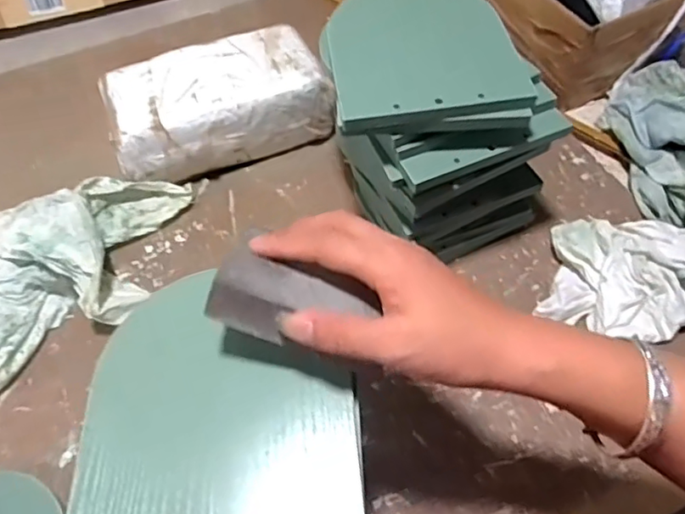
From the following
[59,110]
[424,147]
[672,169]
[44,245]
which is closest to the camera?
[424,147]

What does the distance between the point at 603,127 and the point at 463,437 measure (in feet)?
1.429

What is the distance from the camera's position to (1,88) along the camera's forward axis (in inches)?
30.71

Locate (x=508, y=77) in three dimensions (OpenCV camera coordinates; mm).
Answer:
(128, -138, 432)

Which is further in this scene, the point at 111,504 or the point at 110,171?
the point at 110,171

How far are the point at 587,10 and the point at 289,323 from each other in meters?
0.642

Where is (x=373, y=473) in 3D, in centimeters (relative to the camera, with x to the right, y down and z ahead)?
(2.5, 18.0, 48.2)

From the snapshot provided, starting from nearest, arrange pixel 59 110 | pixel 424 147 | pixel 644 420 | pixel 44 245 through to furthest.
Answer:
pixel 644 420 < pixel 424 147 < pixel 44 245 < pixel 59 110

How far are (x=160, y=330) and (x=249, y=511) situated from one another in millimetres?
115

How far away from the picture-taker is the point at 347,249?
0.300m

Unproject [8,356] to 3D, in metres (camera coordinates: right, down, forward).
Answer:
(-0.310, 0.092, 0.530)

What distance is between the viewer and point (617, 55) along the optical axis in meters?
0.690

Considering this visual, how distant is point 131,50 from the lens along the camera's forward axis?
78.3 centimetres

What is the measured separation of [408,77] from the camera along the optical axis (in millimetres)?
436

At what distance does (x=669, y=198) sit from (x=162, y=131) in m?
0.542

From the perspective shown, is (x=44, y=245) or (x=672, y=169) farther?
(x=672, y=169)

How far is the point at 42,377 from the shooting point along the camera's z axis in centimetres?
54.3

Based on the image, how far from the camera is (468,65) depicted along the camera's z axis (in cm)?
43.9

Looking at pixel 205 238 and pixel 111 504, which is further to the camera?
pixel 205 238

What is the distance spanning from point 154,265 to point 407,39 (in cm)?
34.9

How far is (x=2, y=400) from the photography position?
531mm

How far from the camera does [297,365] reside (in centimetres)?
32.1

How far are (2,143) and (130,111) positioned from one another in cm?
23.8
